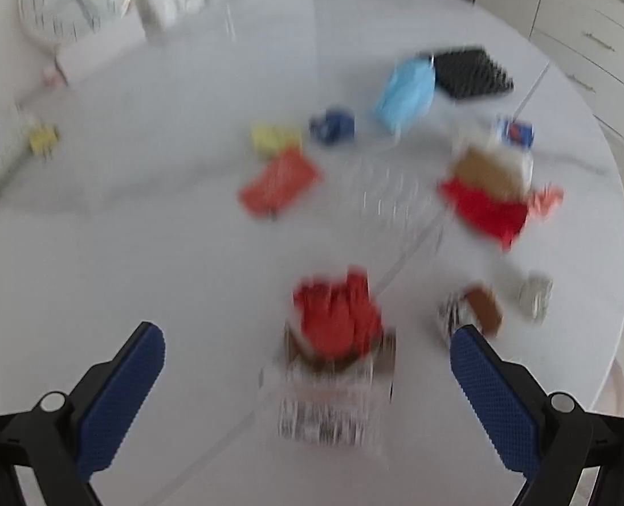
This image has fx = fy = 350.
(1) What's the straight distance from the red wrapper at pixel (338,325) over to point (550,316)?
A) 32.4 cm
B) 20.5 cm
Solution: B)
(2) How far is point (435,41) from point (333,44)?
A) 18.1 cm
B) 26.0 cm
Solution: A)
(3) how far apart point (562,344) and point (118,115)
A) 104.9 cm
B) 62.7 cm
C) 175.6 cm
Solution: B)
